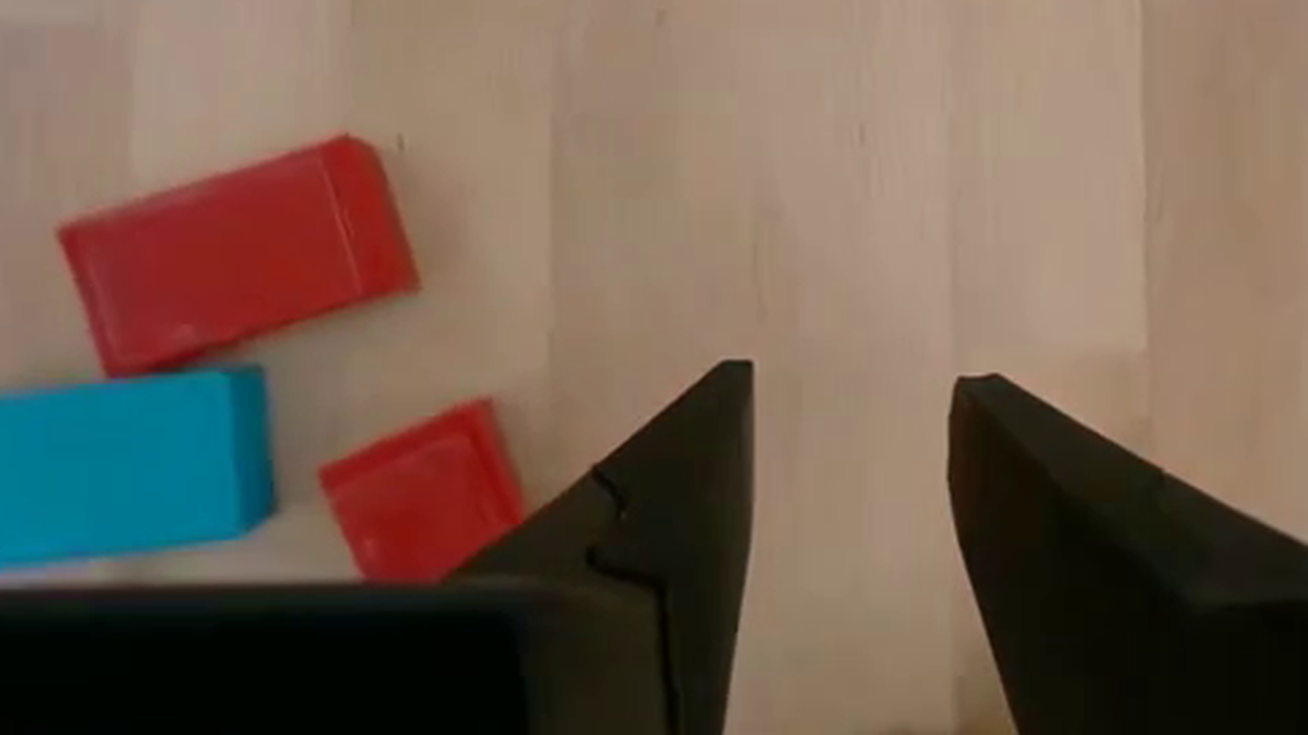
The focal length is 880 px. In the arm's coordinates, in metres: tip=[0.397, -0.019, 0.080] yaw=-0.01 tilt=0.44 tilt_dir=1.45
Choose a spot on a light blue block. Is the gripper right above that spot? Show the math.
Light blue block: pixel (112, 468)
Where the gripper would land: (803, 359)
Error right in the picture ~ -0.139 m
Error up in the picture ~ -0.021 m
Picture right, in the arm's axes = (cos(yaw), sin(yaw)) = (cos(-0.01), sin(-0.01)) = (1.000, -0.010)
Picture up, in the arm's axes = (-sin(yaw), cos(yaw)) = (0.010, 1.000)
Move = error right * picture right + error up * picture up = -0.139 * (1.000, -0.010) + (-0.021) * (0.010, 1.000) = (-0.139, -0.020) m
Goal = tip + move = (0.397, -0.019) + (-0.139, -0.020) = (0.258, -0.039) m
Distance to move = sqrt((-0.139)**2 + (-0.020)**2) = 0.140 m
Lined up (within 0.02 m)? 0.140 >= 0.02, so no
